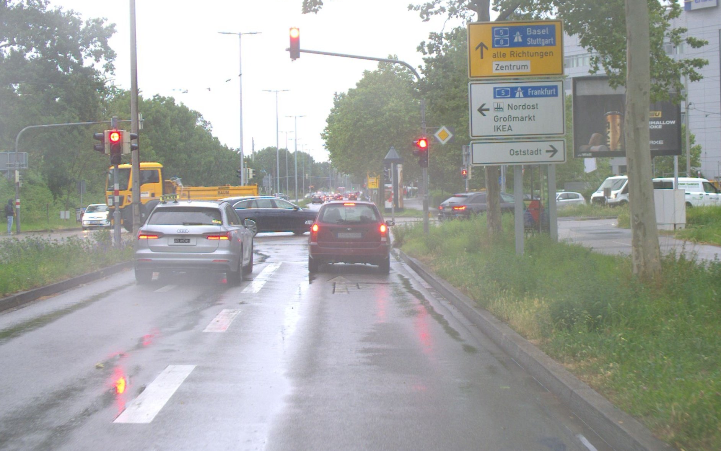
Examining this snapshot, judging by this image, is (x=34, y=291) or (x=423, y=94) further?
(x=423, y=94)

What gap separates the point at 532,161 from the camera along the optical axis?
1054 inches

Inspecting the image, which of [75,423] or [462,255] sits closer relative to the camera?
[75,423]

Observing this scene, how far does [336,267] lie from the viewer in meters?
27.1

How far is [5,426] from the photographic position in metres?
8.68

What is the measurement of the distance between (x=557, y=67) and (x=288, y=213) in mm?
6238

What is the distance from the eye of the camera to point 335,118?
27042 mm

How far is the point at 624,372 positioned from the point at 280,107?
57.4 feet

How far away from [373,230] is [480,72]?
395 cm

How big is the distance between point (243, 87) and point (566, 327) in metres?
15.1

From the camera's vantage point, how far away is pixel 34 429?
8604 mm

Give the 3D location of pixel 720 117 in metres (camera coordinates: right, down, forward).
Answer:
(7.19, -2.14, 26.13)

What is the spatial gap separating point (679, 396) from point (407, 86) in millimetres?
19410

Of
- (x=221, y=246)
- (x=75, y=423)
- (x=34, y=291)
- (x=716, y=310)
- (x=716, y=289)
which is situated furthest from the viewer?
(x=221, y=246)

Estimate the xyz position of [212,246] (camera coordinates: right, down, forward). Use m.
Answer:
(-2.52, 0.36, 22.35)

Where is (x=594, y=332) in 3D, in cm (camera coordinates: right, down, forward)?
(213, 97, 1196)

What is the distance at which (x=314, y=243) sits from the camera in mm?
26893

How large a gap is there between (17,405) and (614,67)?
1916 centimetres

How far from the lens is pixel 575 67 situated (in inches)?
1050

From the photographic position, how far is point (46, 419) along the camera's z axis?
8999 millimetres

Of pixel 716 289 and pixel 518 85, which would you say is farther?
pixel 518 85

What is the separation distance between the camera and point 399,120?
26.9m

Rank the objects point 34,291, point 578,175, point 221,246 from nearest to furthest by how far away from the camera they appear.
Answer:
point 34,291
point 221,246
point 578,175
